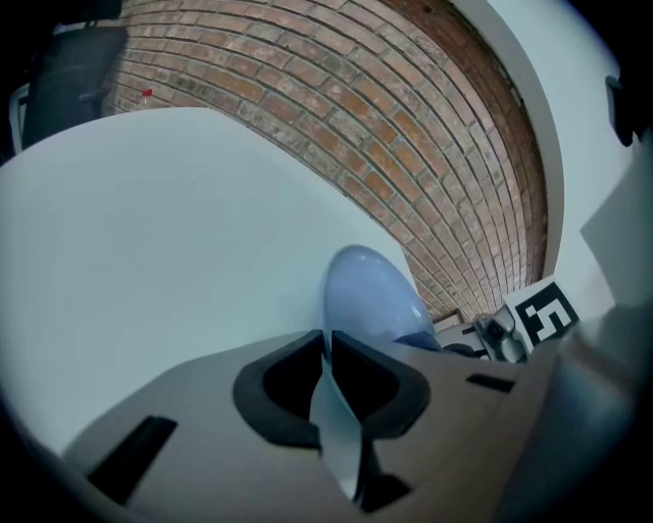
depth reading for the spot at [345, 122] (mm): 322
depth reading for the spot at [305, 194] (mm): 304
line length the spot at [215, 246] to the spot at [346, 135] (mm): 417
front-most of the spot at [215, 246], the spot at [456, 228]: spot at [215, 246]
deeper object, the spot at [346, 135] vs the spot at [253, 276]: spot at [346, 135]
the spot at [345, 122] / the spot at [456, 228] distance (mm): 529
